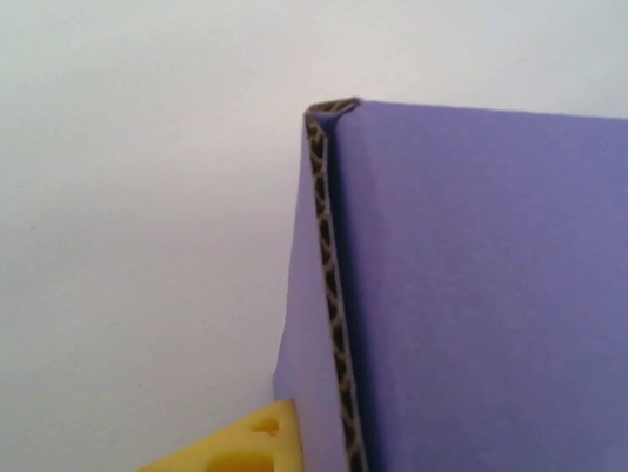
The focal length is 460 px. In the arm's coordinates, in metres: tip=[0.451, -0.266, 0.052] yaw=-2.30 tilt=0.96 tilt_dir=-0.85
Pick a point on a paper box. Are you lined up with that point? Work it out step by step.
Paper box: pixel (490, 314)
Spot straight below the gripper: (325, 430)
Gap right in the picture ≈ 0.016 m
Gap up in the picture ≈ 0.009 m
Picture right, in the arm's axes = (cos(yaw), sin(yaw)) = (cos(-2.30), sin(-2.30)) = (-0.666, -0.746)
Picture up, in the arm's axes = (-sin(yaw), cos(yaw)) = (0.746, -0.666)
Move = gap right * picture right + gap up * picture up = 0.016 * (-0.666, -0.746) + 0.009 * (0.746, -0.666) = (-0.004, -0.018) m
New position = tip + move = (0.451, -0.266) + (-0.004, -0.018) = (0.447, -0.284) m
Length of the move = sqrt((-0.004)^2 + (-0.018)^2) = 0.018 m
Lined up (within 0.02 m)? 0.018 < 0.02, so yes
